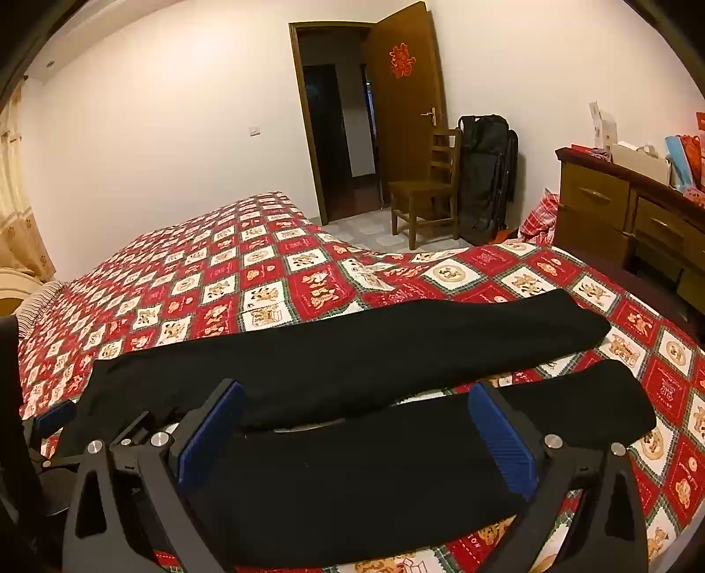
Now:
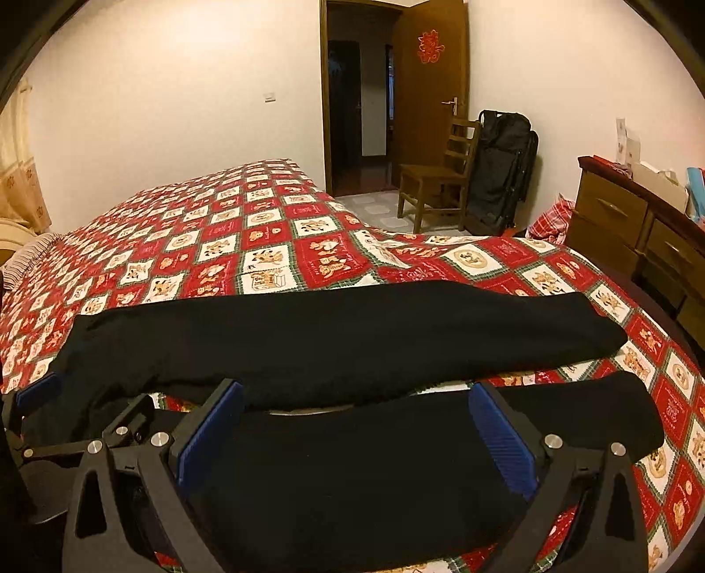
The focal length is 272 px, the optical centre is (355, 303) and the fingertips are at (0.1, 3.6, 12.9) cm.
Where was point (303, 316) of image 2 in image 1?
[298, 346]
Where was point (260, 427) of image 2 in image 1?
[263, 442]
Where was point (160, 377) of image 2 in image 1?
[177, 409]
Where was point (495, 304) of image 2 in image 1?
[473, 314]
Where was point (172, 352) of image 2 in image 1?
[185, 387]
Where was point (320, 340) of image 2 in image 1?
[314, 365]
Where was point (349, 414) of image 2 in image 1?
[342, 425]
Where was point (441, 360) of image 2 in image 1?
[425, 372]
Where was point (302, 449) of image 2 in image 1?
[303, 458]
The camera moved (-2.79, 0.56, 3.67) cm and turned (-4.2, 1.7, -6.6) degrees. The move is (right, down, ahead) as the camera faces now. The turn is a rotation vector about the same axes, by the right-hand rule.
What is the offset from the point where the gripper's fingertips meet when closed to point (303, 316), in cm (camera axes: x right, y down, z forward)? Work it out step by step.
Same point in image 1: (298, 346)
Lens distortion: too large to triangulate
Depth by eye: about 29.0 cm
Right of the camera = (x - centre x) * depth / focal length = (303 - 355) * 29.0 / 272 = -5.5 cm
Down from the camera = (y - centre y) * depth / focal length = (316 - 303) * 29.0 / 272 = 1.4 cm
From the fingertips = (right, down, depth) - fingertips = (-5.5, 1.4, 29.0) - (0.1, 3.6, 12.9) = (-5.6, -2.2, 16.1) cm
Between the fingers? no
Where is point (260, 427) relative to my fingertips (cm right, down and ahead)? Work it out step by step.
Same point in image 1: (263, 442)
Lens distortion: too large to triangulate
Depth by eye: about 19.8 cm
Right of the camera: about -7.8 cm
Down from the camera: about 10.2 cm
From the fingertips = (right, down, depth) - fingertips = (-7.8, 10.2, 19.8) - (0.1, 3.6, 12.9) = (-7.9, 6.6, 6.9) cm
Between the fingers? no
